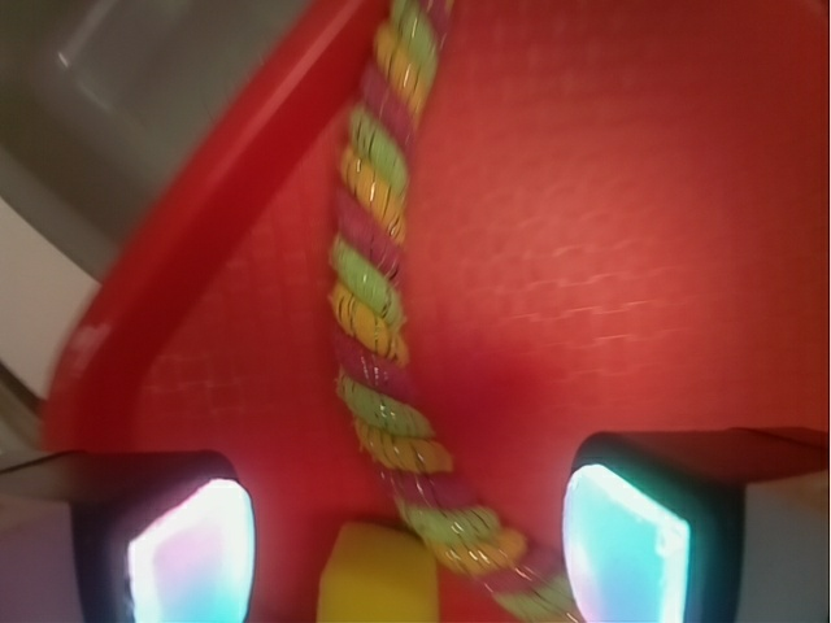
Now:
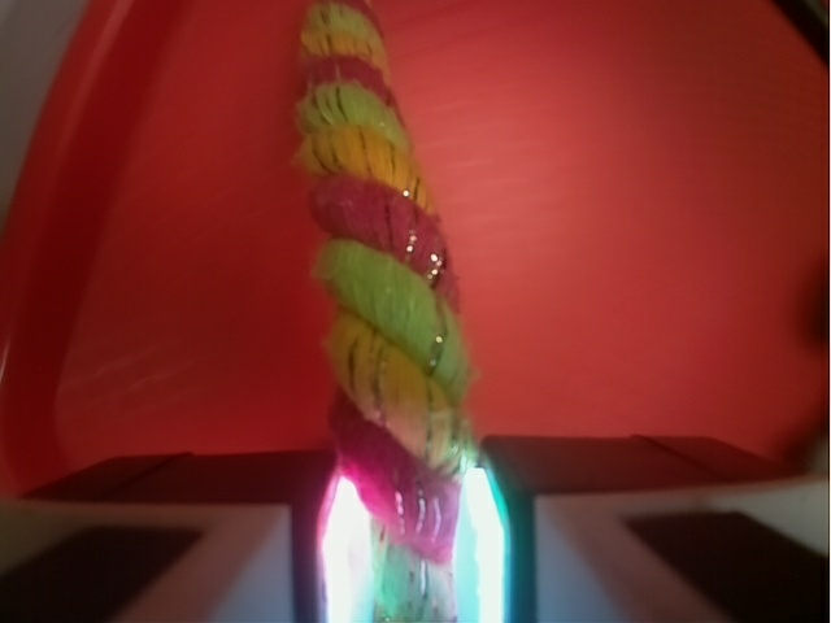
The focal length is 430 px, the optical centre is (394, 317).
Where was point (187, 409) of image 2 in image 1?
[283, 436]
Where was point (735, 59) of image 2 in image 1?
out of view
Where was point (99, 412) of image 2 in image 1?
[193, 410]
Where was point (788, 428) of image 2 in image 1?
out of view
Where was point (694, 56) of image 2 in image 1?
out of view
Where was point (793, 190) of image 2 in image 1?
out of view
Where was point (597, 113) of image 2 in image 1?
[802, 241]
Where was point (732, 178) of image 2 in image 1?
out of view
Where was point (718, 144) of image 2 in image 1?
out of view
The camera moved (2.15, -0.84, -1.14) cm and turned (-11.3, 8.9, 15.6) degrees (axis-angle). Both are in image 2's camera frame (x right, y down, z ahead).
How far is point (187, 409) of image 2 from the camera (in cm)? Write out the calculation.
In image 1: (283, 436)
Lens distortion: small
Without the rotation = (283, 436) rotated by (11.3, -8.9, -15.6) degrees = (241, 387)
Shift in x = 241 - 187 = 54 px
Pixels from centre = 241 - 394 = -153 px
Depth = (focal length * move right - pixels from centre * move ahead) / shift = (430 * 2.15 - (-153) * (-1.14)) / 54 = (924.5 - 174.42) / 54 = 750.08 / 54 = 13.9 cm
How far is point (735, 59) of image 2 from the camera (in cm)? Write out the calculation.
In image 1: out of view, so can't triangulate
Depth ≈ 12.4 cm
